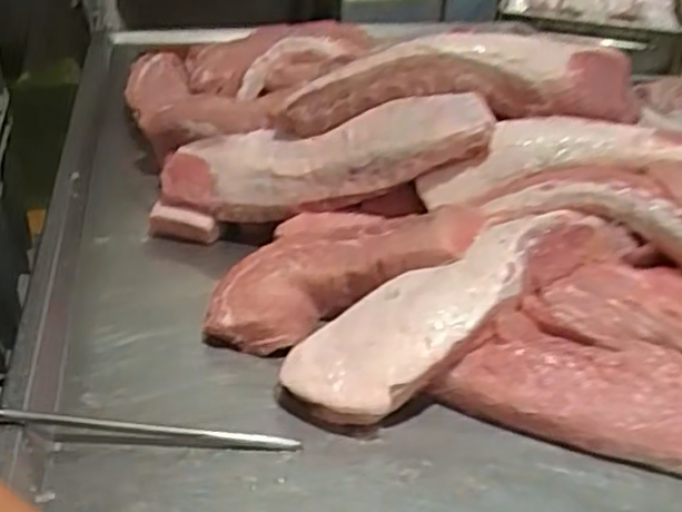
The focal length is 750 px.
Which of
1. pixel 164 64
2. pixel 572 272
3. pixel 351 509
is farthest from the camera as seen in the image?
pixel 164 64

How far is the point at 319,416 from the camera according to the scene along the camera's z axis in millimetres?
771

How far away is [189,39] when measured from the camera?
1.825 m

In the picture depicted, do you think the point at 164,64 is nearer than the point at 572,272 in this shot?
No

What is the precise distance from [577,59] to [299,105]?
15.15 inches

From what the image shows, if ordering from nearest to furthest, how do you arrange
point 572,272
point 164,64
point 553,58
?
point 572,272
point 553,58
point 164,64

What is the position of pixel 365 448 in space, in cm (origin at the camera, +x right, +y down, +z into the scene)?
(2.4, 19.1, 75.0)

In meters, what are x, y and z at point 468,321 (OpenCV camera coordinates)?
(0.131, 0.067, 0.782)

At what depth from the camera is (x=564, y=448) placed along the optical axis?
0.760 m

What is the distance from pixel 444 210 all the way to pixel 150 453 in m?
0.446

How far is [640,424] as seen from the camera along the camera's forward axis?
74.4 centimetres

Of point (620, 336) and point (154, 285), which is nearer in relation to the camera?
point (620, 336)

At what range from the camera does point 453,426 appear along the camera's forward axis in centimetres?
78.6

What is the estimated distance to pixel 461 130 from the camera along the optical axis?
95.1 centimetres

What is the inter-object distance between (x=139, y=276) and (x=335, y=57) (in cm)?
58.2

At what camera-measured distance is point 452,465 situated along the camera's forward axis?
73.8 cm

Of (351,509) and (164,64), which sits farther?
(164,64)

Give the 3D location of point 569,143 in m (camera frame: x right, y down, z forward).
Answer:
(0.285, -0.141, 0.956)

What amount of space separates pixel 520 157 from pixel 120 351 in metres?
0.544

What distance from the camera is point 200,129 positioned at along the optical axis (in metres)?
1.128

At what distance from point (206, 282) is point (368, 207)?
0.240 metres

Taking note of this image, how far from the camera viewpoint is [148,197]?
3.711 feet

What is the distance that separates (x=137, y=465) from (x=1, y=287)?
0.347 metres
